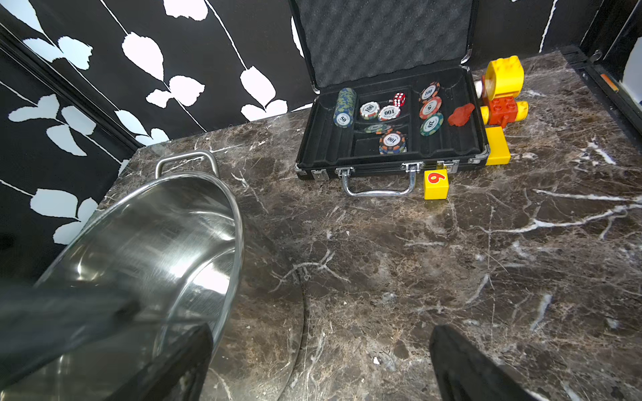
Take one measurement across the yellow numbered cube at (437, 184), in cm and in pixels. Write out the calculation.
Physical size ≈ 3.0 cm
Opposite edges: (424, 184), (448, 184)
Apparent size = 448 - 424 = 24 px
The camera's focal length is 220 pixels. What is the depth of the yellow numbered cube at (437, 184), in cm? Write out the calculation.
Depth = focal length · physical size / apparent size = 220 · 3.0 / 24 = 27.5 cm
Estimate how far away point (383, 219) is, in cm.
32.9
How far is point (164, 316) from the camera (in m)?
0.340
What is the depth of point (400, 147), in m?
0.347
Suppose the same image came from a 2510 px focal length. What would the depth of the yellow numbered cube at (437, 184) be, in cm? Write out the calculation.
Depth = focal length · physical size / apparent size = 2510 · 3.0 / 24 = 313.8 cm
